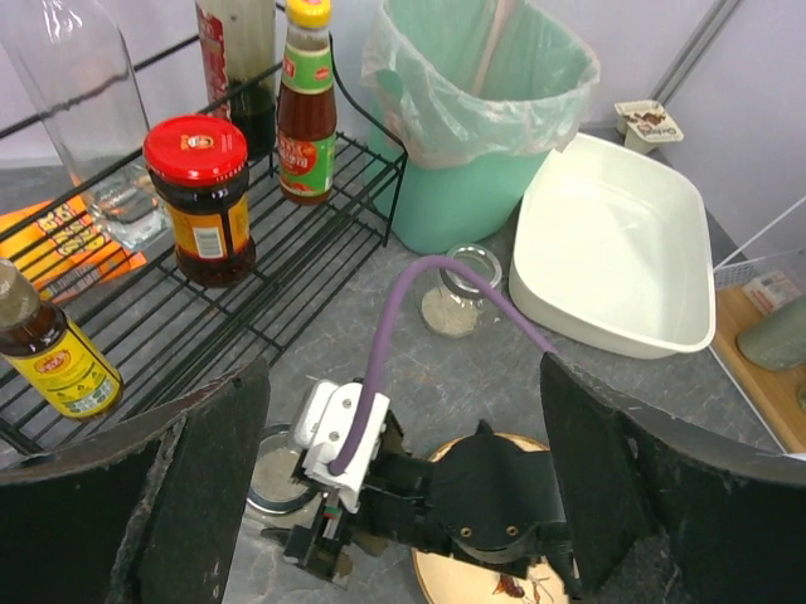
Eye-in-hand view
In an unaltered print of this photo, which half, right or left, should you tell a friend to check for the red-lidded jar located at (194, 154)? Left
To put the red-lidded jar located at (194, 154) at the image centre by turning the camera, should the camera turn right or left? Left
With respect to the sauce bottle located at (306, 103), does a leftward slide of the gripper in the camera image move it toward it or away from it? Toward it
